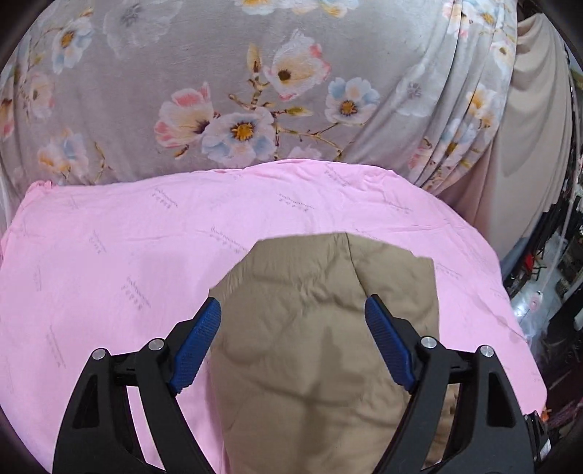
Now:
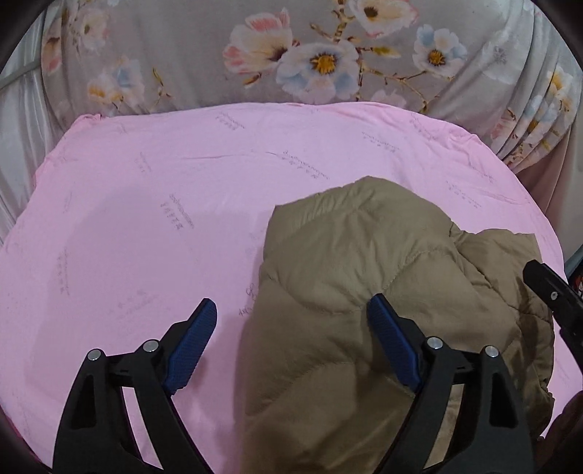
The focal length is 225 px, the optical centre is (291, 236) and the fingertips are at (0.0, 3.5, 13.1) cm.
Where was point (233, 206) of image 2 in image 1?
[176, 286]
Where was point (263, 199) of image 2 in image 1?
[198, 278]
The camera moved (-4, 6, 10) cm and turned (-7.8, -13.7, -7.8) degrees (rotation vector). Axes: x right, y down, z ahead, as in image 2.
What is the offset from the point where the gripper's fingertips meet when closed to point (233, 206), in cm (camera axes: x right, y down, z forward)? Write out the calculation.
Match in image 1: (176, 286)
Lens distortion: too large to triangulate
Estimated depth ≈ 32.1 cm
Right of the camera ≈ -8.5 cm
Down from the camera ≈ -4.4 cm
From the fingertips = (right, down, depth) − fingertips = (-8.5, -4.4, 32.1) − (0.0, 3.5, 13.1) = (-8.5, -7.9, 19.0) cm
Between the fingers? no
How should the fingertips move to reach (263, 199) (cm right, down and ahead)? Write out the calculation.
Match in image 1: (198, 278)
Lens distortion: too large to triangulate
Estimated depth ≈ 33.1 cm
Right of the camera = (x − centre x) × depth ÷ focal length = (263 − 291) × 33.1 ÷ 225 = -4.1 cm
Down from the camera = (y − centre y) × depth ÷ focal length = (199 − 236) × 33.1 ÷ 225 = -5.4 cm
From the fingertips = (right, down, depth) − fingertips = (-4.1, -5.4, 33.1) − (0.0, 3.5, 13.1) = (-4.1, -8.9, 20.0) cm
Between the fingers? no
